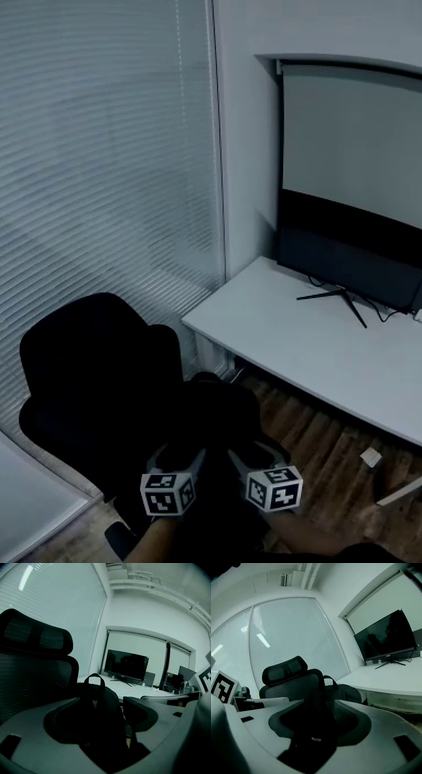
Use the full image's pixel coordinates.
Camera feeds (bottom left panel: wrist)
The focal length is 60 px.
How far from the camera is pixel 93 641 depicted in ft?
3.041

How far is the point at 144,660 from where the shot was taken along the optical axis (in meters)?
0.825

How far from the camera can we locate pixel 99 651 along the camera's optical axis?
3.903 feet

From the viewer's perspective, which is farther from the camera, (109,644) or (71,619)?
(109,644)

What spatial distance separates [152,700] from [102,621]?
1.311 metres

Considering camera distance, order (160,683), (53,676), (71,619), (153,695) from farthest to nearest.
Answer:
1. (160,683)
2. (153,695)
3. (71,619)
4. (53,676)

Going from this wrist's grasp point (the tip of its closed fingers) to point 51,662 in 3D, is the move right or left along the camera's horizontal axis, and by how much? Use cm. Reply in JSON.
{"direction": "left", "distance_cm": 26.8}

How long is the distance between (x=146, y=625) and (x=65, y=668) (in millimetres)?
1498

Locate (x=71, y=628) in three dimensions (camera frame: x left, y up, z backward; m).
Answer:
(0.324, 0.385, -0.483)

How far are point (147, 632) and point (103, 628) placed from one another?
89.3 cm

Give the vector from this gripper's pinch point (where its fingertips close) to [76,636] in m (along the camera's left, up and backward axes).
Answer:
(0.309, 0.391, -0.472)

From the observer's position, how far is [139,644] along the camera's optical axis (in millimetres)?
1168

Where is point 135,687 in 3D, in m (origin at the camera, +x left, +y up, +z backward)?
(-0.443, -0.277, -0.858)

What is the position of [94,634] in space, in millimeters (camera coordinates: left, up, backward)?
(165, 541, -920)

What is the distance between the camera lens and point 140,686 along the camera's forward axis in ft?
3.167

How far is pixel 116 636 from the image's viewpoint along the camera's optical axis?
1.288 metres

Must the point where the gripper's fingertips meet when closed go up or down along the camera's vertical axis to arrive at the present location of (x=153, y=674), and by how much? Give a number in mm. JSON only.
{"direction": "down", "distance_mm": 48}

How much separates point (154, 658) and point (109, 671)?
973 mm

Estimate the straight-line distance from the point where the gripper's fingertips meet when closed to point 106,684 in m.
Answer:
0.671

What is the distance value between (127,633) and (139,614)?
503 millimetres

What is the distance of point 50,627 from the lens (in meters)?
0.215

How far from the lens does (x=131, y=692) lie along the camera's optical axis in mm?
665

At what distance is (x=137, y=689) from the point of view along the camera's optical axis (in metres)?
0.780

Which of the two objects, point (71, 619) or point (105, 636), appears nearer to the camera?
point (71, 619)

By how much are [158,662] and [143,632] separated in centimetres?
68.3

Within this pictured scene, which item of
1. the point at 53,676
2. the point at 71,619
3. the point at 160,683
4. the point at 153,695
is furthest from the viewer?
the point at 160,683

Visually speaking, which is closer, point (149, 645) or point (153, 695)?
point (153, 695)
